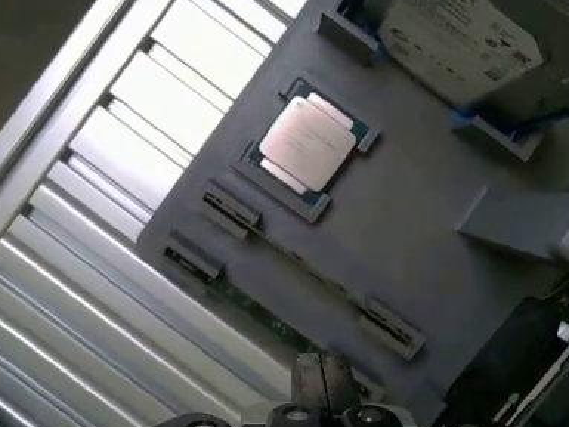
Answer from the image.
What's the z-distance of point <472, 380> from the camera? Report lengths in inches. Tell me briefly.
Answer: Somewhere near 11.6 in.
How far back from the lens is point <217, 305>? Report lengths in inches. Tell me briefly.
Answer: The depth is 13.3 in.
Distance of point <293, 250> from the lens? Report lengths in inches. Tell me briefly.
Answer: It's roughly 13.0 in from the lens.
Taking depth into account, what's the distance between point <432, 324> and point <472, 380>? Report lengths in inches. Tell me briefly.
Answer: Just about 1.7 in.
